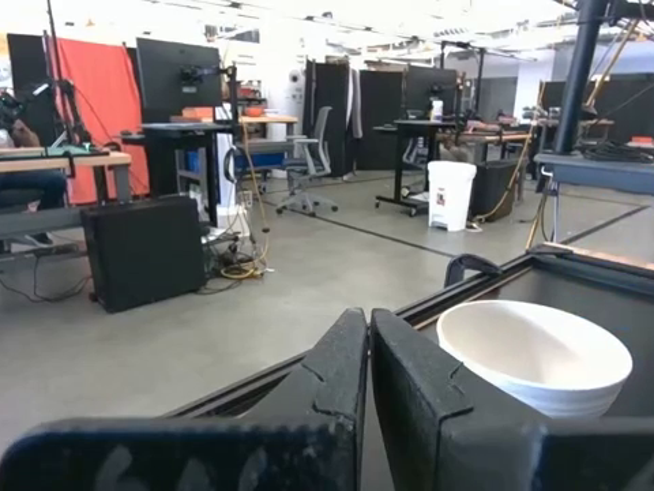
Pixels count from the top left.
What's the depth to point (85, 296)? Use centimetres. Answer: 262.6 cm
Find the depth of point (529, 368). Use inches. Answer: 15.8 in
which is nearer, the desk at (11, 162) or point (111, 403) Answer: point (111, 403)
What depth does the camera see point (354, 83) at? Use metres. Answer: 5.149 m
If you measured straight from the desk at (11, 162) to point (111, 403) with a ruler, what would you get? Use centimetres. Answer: 122.4 cm
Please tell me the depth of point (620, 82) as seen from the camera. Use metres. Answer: 4.032 m
